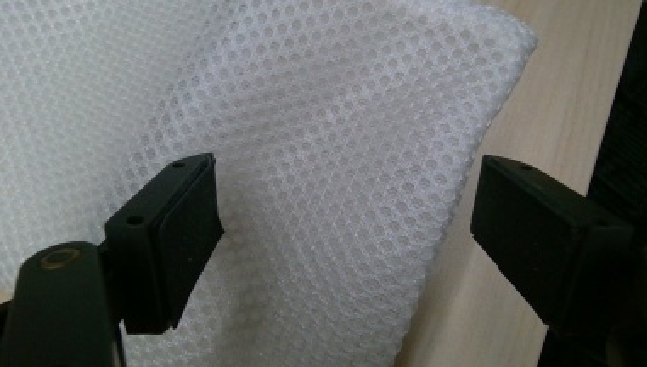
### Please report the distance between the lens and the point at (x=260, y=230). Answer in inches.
approx. 4.2 inches

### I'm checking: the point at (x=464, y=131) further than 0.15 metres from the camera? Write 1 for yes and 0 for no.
0

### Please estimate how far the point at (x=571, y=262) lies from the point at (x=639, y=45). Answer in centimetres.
approx. 16.4 centimetres

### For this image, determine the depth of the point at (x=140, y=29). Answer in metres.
approx. 0.135 metres

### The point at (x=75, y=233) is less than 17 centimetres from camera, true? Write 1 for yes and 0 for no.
1

